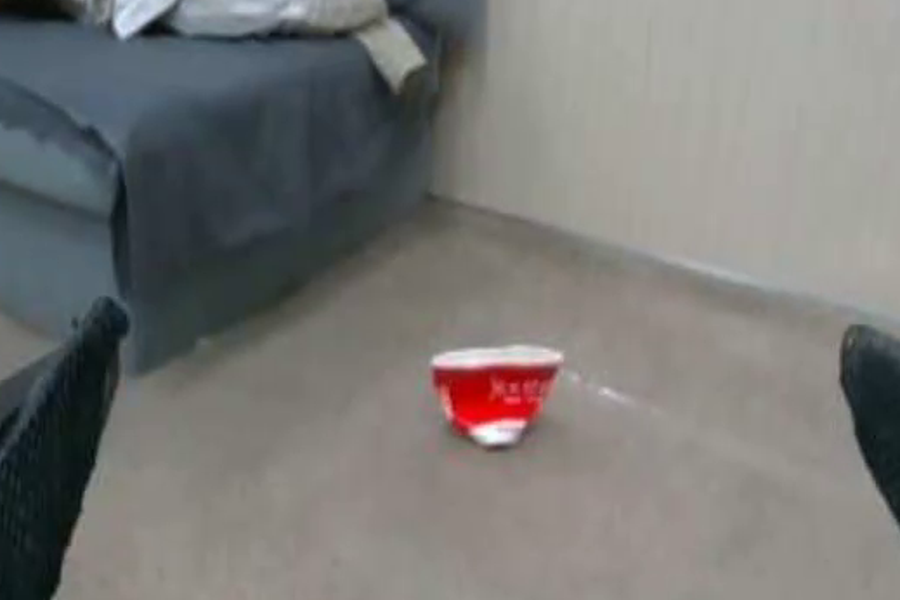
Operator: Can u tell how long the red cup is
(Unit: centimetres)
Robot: 12.8
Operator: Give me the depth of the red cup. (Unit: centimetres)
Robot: 101.7
